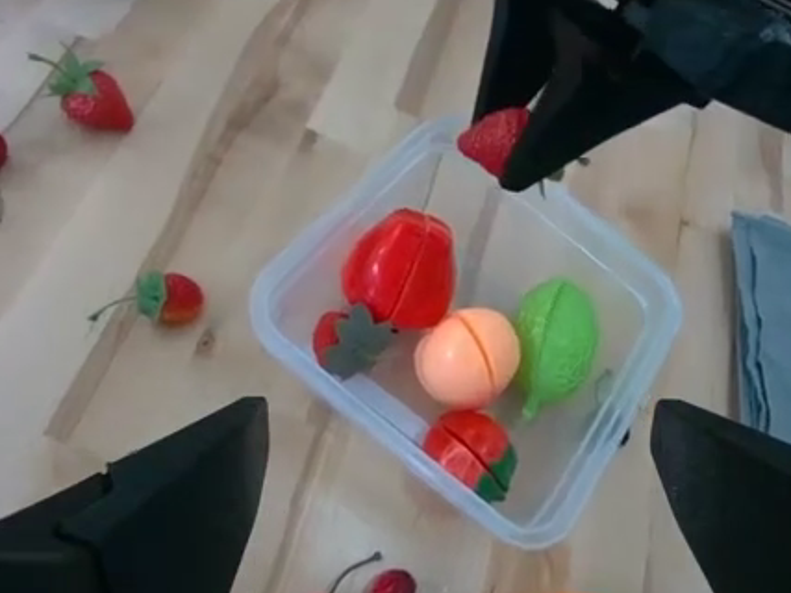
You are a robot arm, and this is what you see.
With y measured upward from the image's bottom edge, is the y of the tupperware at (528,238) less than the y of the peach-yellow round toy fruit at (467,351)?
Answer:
no
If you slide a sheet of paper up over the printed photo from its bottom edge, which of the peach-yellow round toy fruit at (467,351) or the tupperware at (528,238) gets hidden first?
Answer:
the peach-yellow round toy fruit
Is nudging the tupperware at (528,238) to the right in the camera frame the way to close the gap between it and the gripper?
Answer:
no
